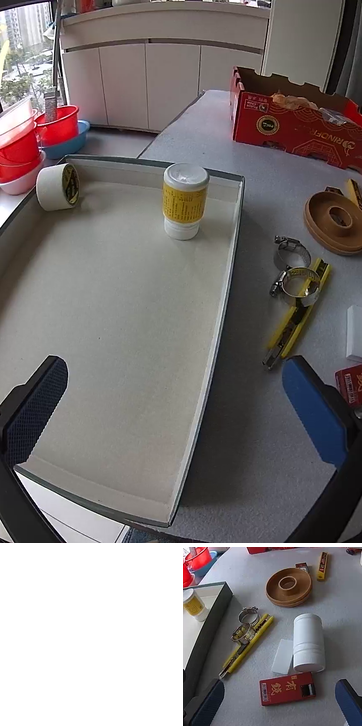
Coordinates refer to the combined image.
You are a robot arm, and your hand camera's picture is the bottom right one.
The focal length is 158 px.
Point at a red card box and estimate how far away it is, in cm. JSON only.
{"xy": [287, 688], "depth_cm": 18.6}
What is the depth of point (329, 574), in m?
0.29
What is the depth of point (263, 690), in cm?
19.0
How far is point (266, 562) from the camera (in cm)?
34.9
